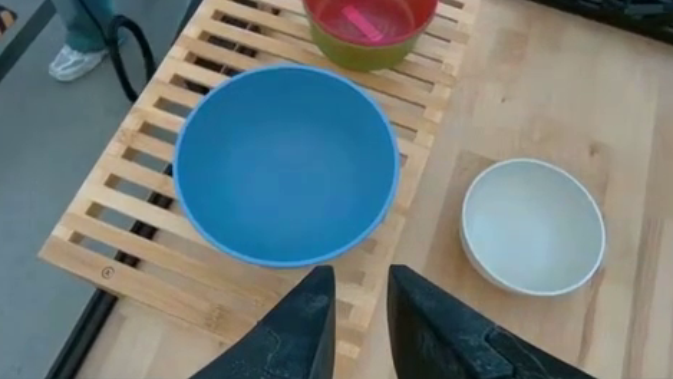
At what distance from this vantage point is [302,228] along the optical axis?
33.8cm

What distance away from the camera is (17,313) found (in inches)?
49.72

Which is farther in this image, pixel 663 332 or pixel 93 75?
pixel 93 75

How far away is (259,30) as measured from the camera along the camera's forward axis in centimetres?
45.6

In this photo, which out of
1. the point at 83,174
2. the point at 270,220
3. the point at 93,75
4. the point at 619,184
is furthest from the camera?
the point at 93,75

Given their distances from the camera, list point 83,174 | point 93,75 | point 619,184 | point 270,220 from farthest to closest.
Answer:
1. point 93,75
2. point 83,174
3. point 619,184
4. point 270,220

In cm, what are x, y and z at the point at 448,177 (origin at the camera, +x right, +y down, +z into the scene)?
(13.8, -1.5, 57.8)

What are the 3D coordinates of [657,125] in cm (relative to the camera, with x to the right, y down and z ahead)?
(43.2, -8.6, 63.1)

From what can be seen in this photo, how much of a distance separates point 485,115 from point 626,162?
18.8 cm

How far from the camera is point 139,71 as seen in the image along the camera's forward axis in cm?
158.1

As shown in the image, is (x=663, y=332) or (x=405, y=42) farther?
(x=663, y=332)

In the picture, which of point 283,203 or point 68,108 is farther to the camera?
point 68,108

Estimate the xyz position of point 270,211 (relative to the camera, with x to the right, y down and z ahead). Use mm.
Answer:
(-49, 17, 343)

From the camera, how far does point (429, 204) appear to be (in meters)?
0.562

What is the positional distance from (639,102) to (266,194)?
1.864 feet

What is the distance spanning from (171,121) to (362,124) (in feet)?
0.561

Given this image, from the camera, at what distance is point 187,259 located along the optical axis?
352 millimetres

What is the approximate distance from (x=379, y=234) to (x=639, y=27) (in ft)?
1.924

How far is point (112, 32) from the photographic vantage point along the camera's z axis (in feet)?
4.800

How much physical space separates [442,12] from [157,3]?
1546 mm

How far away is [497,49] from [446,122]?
5.87 inches

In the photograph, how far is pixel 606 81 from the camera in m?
0.657

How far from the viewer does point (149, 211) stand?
362mm
